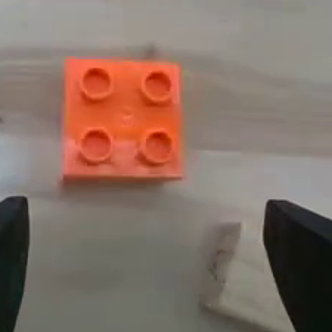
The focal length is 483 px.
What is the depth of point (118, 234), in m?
0.14
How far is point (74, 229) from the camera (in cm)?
14.0
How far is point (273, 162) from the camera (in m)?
0.15
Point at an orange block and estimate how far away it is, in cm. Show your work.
Pixel: (124, 123)
Endpoints: (122, 59), (122, 179)
Span in the image = 179 - 59 = 120 px
Actual span ≈ 3.2 cm
Distance from the camera = focal length · actual span / span in the image = 483 · 3.2 / 120 = 12.9 cm
